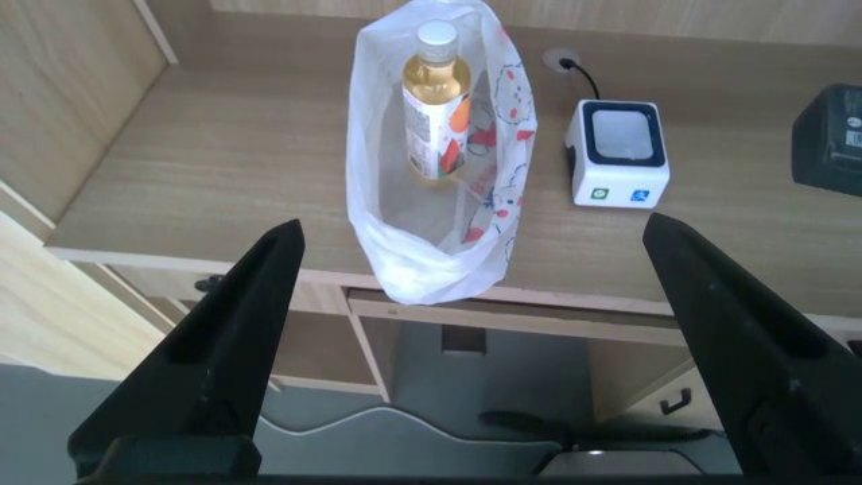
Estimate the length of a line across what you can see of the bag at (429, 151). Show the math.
Real span ~ 18.0 cm
Edges: (346, 149), (530, 155)
Span in pixels = sqrt((530 - 346)**2 + (155 - 149)**2) = 184 px
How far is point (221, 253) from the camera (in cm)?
46.2
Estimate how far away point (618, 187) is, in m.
0.47
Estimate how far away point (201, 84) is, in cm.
60.8
